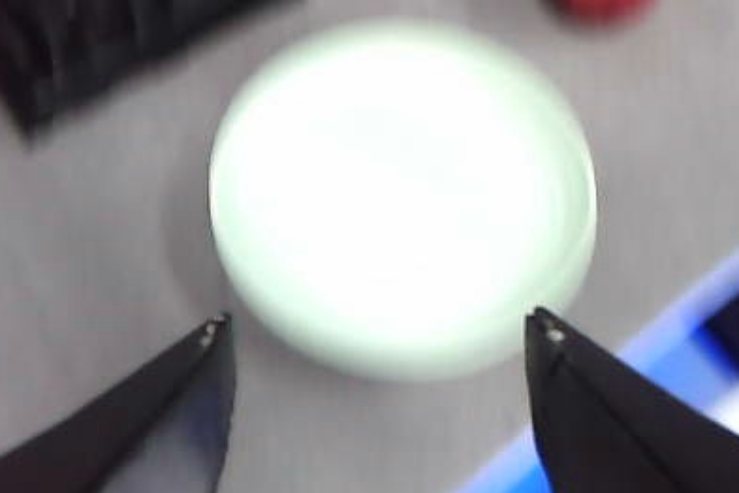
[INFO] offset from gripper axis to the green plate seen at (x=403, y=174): right: 1.1 cm, down: 9.4 cm
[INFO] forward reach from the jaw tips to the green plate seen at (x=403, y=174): 31.8 cm
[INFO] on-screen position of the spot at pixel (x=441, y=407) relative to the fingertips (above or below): below
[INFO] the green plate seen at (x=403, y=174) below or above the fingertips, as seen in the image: above
